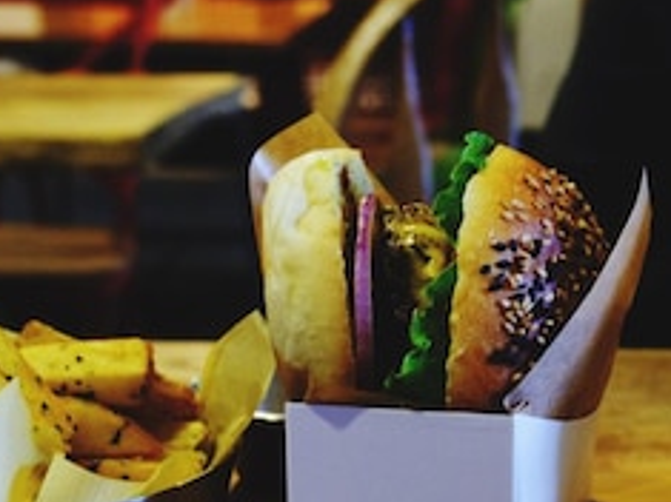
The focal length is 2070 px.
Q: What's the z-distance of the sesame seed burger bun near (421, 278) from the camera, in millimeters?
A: 608 mm
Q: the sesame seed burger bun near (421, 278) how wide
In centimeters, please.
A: 10.0 cm
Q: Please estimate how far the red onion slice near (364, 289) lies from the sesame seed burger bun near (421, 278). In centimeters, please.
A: 2.2 cm
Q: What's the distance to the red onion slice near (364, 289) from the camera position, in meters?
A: 0.593 m
